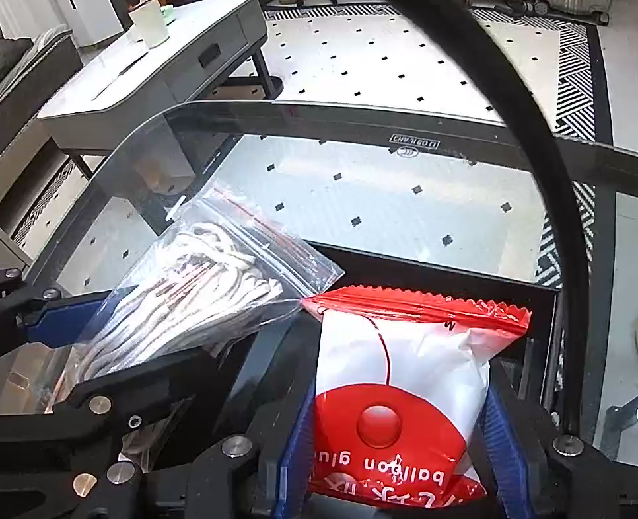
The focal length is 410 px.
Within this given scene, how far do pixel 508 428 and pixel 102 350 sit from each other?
0.458ft

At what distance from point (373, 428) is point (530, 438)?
4.0cm

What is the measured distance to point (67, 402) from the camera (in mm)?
99

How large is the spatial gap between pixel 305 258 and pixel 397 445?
0.244ft

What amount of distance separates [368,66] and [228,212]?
4.012ft

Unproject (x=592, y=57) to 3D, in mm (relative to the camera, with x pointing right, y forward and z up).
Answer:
(876, 1007, 700)

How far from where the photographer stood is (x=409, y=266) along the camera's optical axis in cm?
15.9

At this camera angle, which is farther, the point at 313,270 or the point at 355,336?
the point at 313,270

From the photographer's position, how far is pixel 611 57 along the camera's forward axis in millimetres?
995

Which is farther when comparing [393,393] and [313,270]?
[313,270]

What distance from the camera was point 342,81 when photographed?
1186mm

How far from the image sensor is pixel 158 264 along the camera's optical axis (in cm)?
15.2

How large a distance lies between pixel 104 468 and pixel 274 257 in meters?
0.091

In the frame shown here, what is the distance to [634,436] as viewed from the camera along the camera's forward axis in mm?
431

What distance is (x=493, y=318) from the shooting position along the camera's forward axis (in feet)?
0.315

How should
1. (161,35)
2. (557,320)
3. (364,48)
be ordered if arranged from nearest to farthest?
(557,320)
(161,35)
(364,48)

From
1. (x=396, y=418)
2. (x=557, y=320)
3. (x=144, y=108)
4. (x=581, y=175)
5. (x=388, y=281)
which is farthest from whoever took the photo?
(x=144, y=108)

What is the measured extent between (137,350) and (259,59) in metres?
1.163

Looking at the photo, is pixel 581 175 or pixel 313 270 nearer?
pixel 313 270

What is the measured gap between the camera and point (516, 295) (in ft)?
0.466

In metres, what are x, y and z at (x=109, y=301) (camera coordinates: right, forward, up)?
(-0.085, 0.147, -0.016)

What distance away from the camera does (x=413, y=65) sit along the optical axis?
3.802ft

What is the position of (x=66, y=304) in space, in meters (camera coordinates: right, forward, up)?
(-0.100, 0.135, -0.016)
